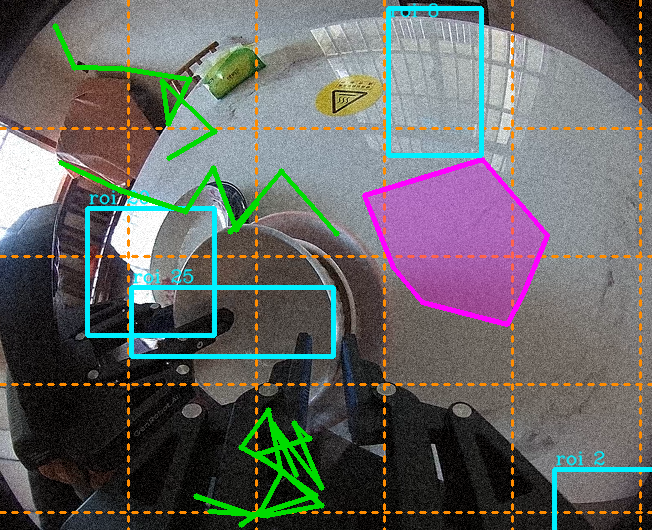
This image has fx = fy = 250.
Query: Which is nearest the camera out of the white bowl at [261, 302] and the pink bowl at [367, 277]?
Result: pink bowl
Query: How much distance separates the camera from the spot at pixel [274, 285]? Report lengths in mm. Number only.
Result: 163
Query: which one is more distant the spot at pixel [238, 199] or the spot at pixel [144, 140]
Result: spot at pixel [144, 140]
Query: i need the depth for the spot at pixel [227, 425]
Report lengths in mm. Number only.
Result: 64
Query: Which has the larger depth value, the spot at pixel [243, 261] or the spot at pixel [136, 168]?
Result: spot at pixel [136, 168]
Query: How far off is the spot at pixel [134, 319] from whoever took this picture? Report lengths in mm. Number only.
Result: 130
